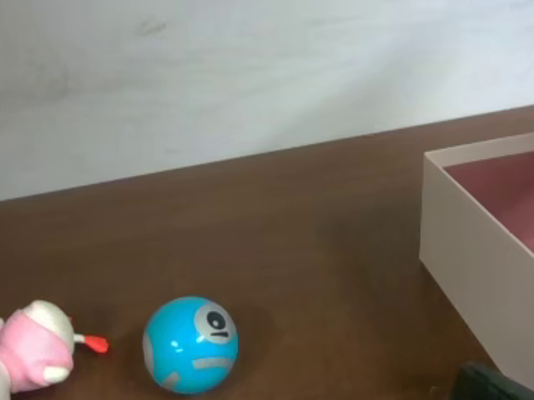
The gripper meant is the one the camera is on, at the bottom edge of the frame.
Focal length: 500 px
**Which is in closer range of the fingertips, the blue ball or the pink toy?**
The blue ball.

